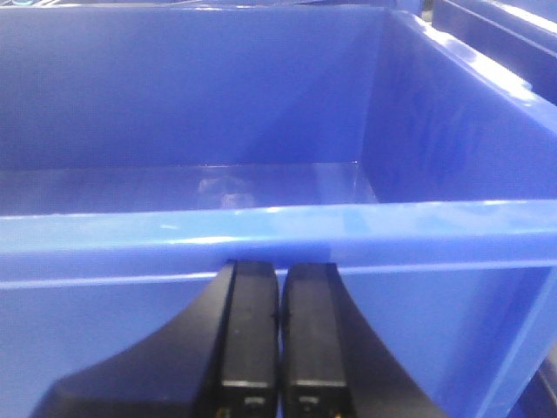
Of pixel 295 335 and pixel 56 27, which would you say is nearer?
pixel 295 335

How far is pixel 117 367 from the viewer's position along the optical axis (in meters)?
0.069

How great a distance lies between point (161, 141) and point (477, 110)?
0.311 metres

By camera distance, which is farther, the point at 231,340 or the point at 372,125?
the point at 372,125

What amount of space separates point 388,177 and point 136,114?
25.0cm

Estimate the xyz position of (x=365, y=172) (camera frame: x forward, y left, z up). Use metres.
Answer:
(0.448, -0.102, 0.018)

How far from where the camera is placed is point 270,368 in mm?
84

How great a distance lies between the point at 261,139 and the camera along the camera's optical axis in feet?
1.490

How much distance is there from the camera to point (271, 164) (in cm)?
47.0

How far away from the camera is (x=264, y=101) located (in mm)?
431

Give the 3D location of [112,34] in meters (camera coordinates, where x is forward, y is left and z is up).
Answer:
(0.384, 0.138, 0.138)

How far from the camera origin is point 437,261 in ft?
0.393

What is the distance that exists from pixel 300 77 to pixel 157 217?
328 millimetres

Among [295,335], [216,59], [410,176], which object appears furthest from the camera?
[216,59]

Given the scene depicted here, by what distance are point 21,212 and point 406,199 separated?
0.349 m

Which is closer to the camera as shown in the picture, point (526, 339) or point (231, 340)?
point (231, 340)

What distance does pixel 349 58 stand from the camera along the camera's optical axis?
410 mm

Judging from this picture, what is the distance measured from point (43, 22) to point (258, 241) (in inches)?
14.21

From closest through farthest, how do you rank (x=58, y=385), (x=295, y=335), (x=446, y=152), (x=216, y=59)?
(x=58, y=385) < (x=295, y=335) < (x=446, y=152) < (x=216, y=59)

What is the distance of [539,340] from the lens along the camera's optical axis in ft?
0.508

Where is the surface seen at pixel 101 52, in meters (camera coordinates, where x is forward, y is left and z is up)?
(0.392, 0.152, 0.125)

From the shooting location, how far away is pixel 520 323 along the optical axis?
14.6 centimetres

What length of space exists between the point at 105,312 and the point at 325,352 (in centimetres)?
8.0
